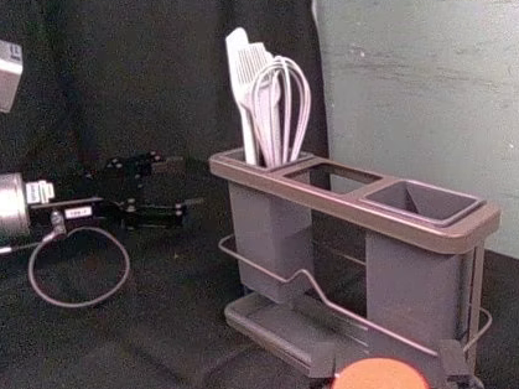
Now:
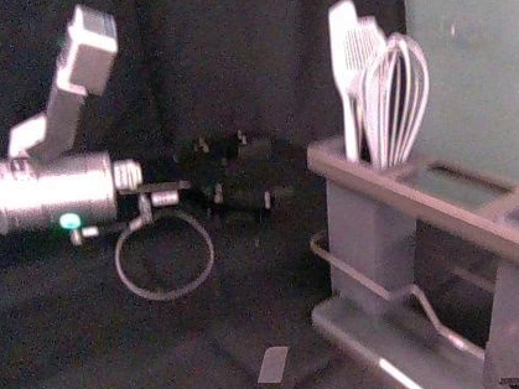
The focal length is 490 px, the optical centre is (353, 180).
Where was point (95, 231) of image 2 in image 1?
[9, 249]
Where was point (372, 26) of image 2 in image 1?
[260, 45]
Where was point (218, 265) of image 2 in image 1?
[137, 276]
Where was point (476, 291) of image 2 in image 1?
hidden
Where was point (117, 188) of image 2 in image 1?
[28, 204]
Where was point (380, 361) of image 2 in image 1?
[287, 344]
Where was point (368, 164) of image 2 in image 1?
[263, 166]
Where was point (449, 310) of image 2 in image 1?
[348, 298]
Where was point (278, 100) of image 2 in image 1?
[199, 125]
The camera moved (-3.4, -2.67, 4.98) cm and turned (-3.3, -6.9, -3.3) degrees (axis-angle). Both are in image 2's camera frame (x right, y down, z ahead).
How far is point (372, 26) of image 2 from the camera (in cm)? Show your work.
Match in image 1: (260, 45)
Lens distortion: small
With the camera's turn undone = (260, 45) rotated by (3.3, 6.9, 3.3) degrees = (328, 13)
Parallax in x = 328 - 372 = -44 px
Pixels from centre = 328 - 353 = -25 px
Depth = (focal length * move right - pixels from centre * move ahead) / parallax = (490 * (-3.4) - (-25) * 4.98) / (-44) = (-1666 - (-124.5)) / (-44) = -1541.5 / (-44) = 35.0 cm
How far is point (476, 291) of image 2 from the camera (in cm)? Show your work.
Match in image 1: hidden, so can't triangulate
Depth by eye: about 47.2 cm
